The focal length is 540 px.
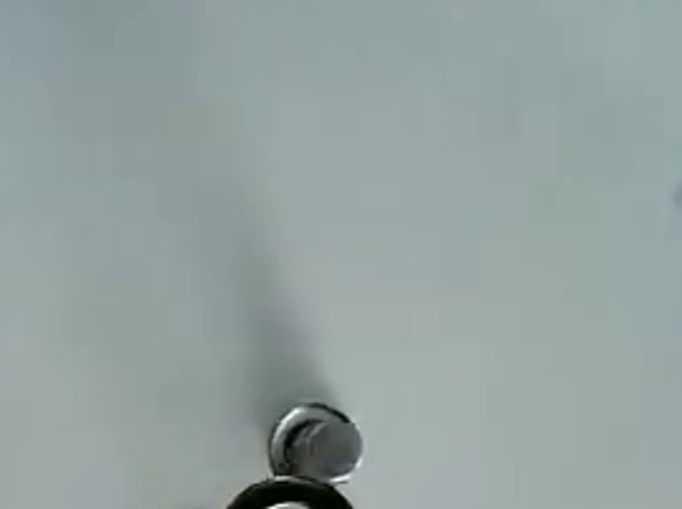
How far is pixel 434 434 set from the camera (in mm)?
225

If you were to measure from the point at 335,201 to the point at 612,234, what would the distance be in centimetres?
15.9

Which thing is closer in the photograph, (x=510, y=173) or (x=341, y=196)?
(x=341, y=196)

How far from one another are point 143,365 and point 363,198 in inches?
5.09

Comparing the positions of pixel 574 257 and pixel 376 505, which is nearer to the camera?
pixel 376 505

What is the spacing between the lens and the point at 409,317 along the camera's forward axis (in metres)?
0.243

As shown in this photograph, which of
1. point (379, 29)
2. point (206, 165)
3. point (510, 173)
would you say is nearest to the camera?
point (206, 165)

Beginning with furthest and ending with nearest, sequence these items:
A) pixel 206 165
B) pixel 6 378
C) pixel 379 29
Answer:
pixel 379 29 → pixel 206 165 → pixel 6 378

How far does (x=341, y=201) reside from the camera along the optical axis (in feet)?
0.848

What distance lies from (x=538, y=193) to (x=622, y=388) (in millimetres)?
112

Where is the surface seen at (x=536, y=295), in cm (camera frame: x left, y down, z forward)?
(-9.8, 1.8, 25.8)

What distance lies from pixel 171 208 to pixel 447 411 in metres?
0.158

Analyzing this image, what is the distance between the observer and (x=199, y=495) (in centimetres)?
20.1

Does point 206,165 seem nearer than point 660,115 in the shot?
Yes

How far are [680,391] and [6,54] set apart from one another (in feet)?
1.444

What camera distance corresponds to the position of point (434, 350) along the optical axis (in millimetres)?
239

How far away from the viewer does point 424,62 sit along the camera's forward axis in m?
0.301

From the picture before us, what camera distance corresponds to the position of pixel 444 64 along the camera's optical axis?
0.302 m

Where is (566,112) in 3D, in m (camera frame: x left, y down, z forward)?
(-0.141, -0.089, 0.306)

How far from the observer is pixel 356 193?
0.261 m

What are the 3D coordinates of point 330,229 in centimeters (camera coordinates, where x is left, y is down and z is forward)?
(0.5, -1.2, 25.2)

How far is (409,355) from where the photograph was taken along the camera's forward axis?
237 millimetres

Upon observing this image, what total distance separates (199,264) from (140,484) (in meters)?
0.101
